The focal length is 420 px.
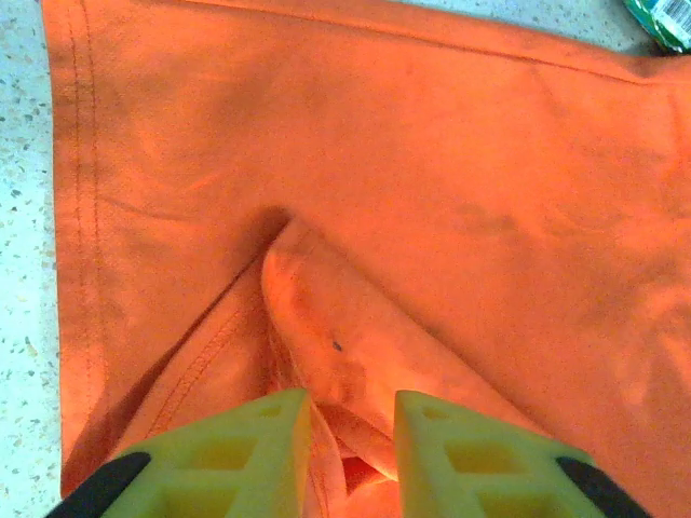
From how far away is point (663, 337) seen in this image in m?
0.286

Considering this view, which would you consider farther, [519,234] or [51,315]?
[519,234]

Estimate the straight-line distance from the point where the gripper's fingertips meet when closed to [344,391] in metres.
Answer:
0.109

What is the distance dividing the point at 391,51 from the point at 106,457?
0.243 meters

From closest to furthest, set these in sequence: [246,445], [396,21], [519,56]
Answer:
1. [246,445]
2. [396,21]
3. [519,56]

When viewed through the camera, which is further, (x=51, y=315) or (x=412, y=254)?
(x=412, y=254)

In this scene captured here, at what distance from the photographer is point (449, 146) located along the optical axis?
0.772ft

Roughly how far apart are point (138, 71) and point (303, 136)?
8.0cm

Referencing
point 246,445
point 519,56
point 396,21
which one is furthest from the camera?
point 519,56

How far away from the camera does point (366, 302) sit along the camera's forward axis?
8.15 inches

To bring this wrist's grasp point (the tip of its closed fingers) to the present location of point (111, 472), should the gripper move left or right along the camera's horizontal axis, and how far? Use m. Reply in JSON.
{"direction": "left", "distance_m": 0.035}

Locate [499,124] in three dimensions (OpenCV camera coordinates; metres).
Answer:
(0.090, -0.078, 0.244)

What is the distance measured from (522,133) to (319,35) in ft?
0.426

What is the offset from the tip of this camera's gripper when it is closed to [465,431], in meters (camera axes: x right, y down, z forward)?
(0.019, -0.005, -0.023)

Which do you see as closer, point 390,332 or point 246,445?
point 246,445

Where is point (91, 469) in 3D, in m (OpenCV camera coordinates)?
(-0.116, 0.097, 0.190)

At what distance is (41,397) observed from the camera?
183 mm

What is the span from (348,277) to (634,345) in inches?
8.29

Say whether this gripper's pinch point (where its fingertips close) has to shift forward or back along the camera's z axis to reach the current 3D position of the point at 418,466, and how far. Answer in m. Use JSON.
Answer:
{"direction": "back", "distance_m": 0.028}

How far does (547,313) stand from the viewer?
258mm

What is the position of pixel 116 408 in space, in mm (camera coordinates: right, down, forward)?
(-105, 68, 190)

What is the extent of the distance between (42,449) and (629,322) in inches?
13.36

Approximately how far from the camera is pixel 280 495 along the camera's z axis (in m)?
0.063

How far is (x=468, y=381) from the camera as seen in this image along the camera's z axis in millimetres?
221

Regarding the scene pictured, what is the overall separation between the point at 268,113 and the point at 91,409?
160 millimetres

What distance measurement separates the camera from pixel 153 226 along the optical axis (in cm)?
19.4

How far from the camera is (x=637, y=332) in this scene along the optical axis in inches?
10.99
